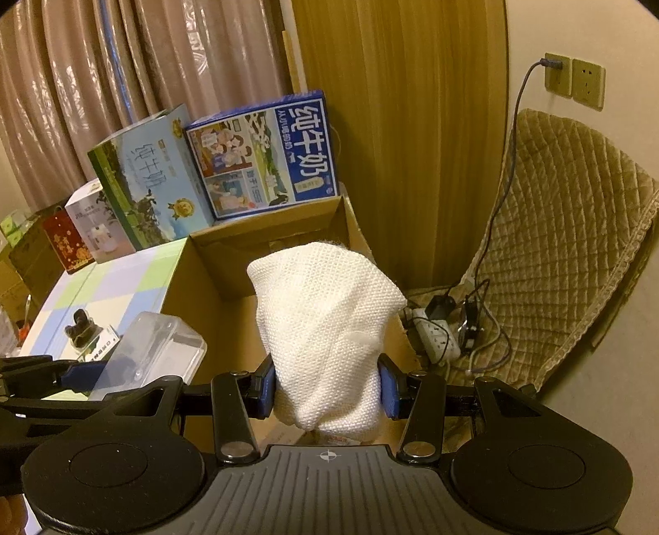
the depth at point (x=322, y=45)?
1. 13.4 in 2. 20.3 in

2

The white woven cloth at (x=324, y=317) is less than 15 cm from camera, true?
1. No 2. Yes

2

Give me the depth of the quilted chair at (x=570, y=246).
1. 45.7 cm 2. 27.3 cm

1

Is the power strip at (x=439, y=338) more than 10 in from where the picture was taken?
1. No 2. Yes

2

